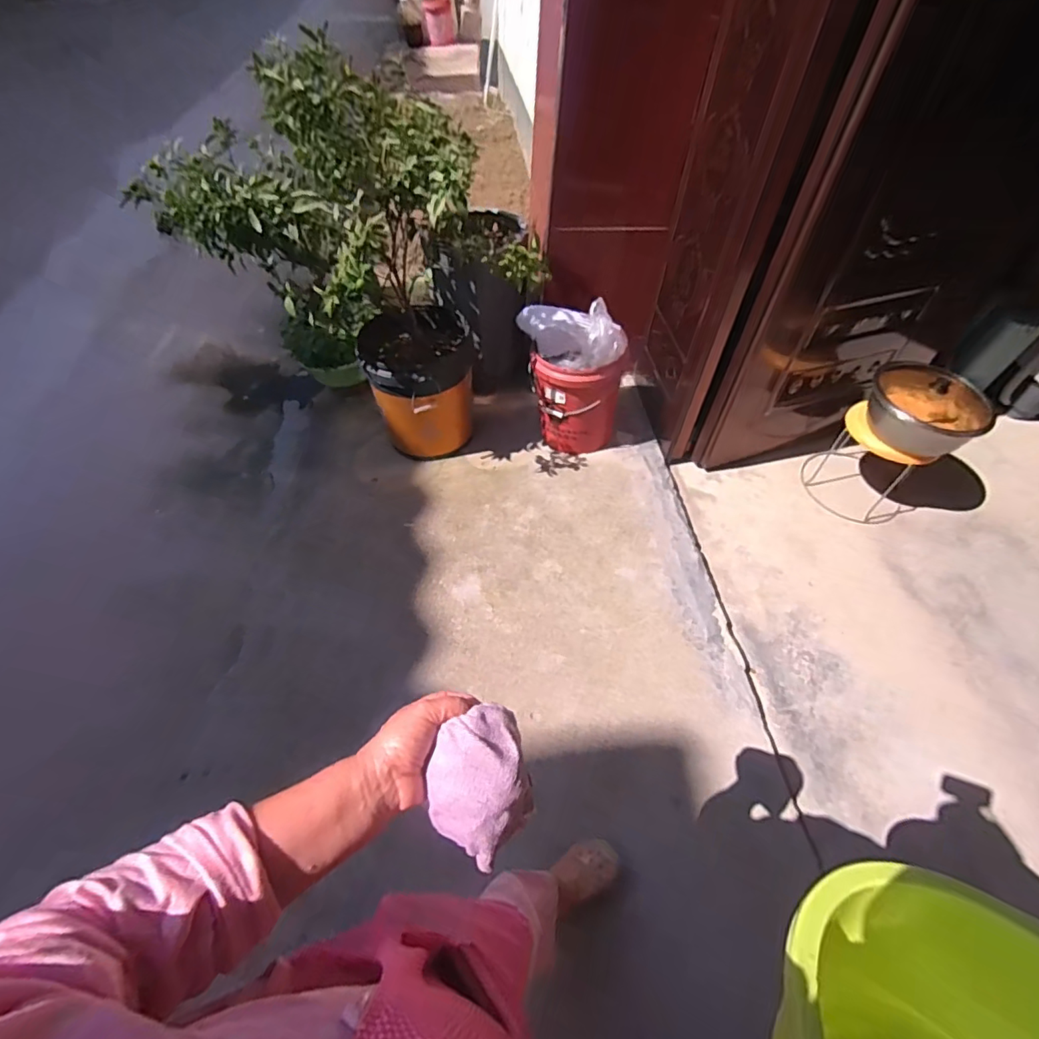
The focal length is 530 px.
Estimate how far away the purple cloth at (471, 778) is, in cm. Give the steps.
Endpoints: (484, 703), (484, 874)
Physical span ≈ 13.8 cm
Apparent span = 874 − 703 = 171 px
Distance = focal length × physical span / apparent span = 530 × 13.8 / 171 = 42.8 cm
